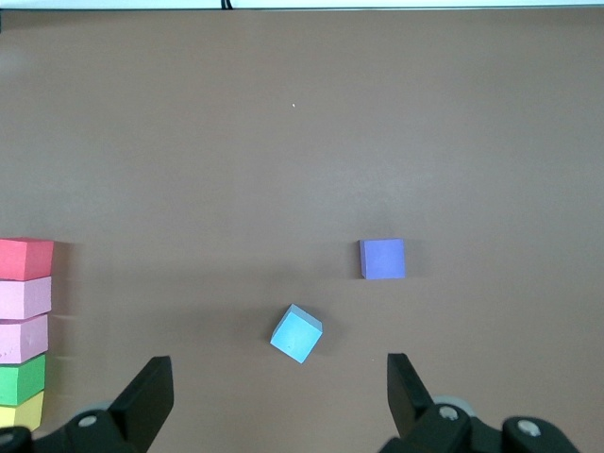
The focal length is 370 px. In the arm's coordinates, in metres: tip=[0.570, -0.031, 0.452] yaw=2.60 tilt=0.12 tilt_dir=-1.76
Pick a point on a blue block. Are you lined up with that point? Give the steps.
Blue block: at (298, 330)
Going straight down, the gripper lands at: (306, 262)
Offset right in the image ≈ -0.012 m
Offset up in the image ≈ -0.100 m
Image right, in the arm's axes = (cos(yaw), sin(yaw)) = (cos(2.60), sin(2.60)) = (-0.857, 0.516)
Image up, in the arm's axes = (-sin(yaw), cos(yaw)) = (-0.516, -0.857)
Move = offset right × image right + offset up × image up = -0.012 × (-0.857, 0.516) + (-0.100) × (-0.516, -0.857) = (0.062, 0.080) m
Goal = tip + move = (0.570, -0.031) + (0.062, 0.080) = (0.632, 0.049) m
Length of the move = √(0.062² + 0.080²) = 0.101 m
Lined up (within 0.02 m)? 0.101 ≥ 0.02, so no
